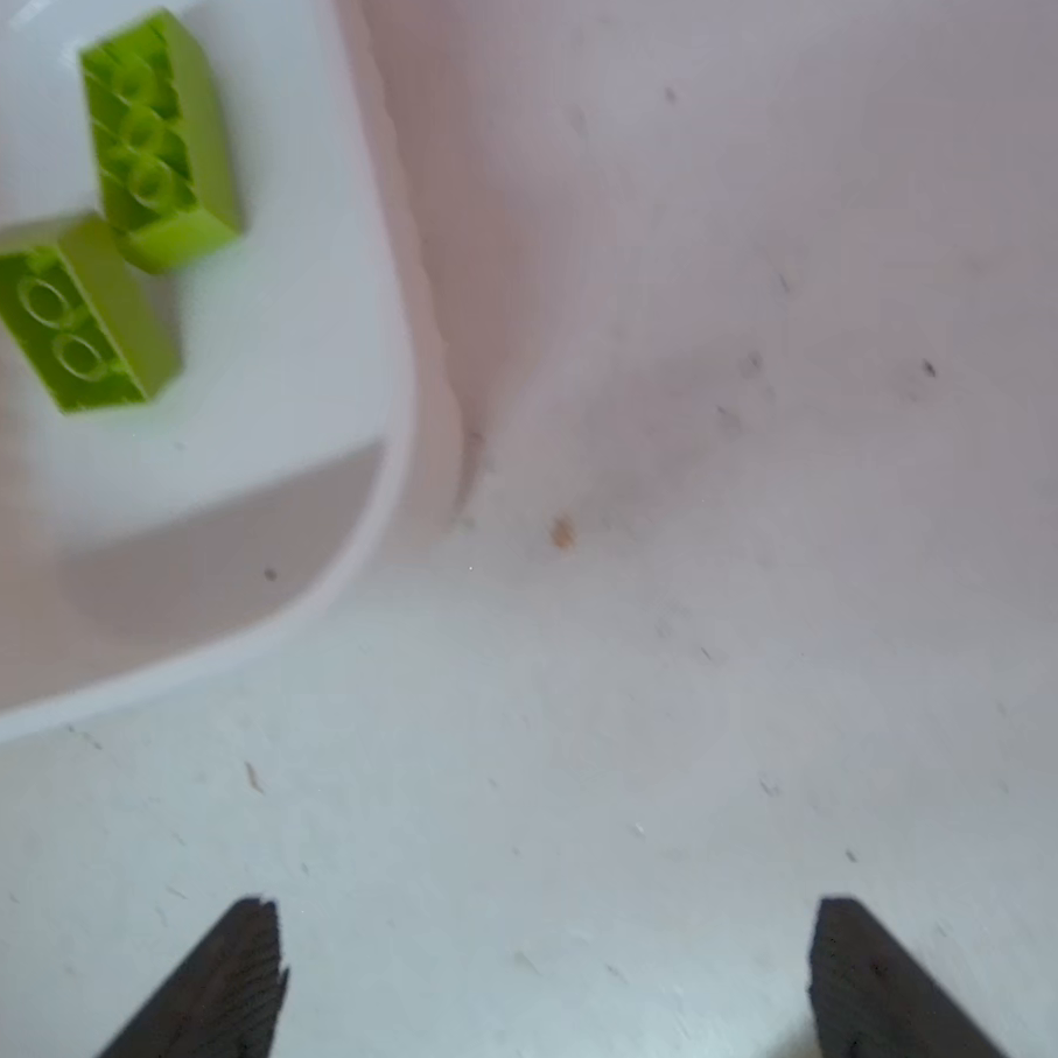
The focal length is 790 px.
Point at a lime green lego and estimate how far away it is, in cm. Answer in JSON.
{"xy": [148, 82], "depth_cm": 23.4}
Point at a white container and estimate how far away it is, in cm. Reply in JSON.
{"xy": [39, 563], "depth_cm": 23.5}
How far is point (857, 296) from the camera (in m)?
0.198
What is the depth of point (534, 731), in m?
0.205
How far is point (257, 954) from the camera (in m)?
0.084
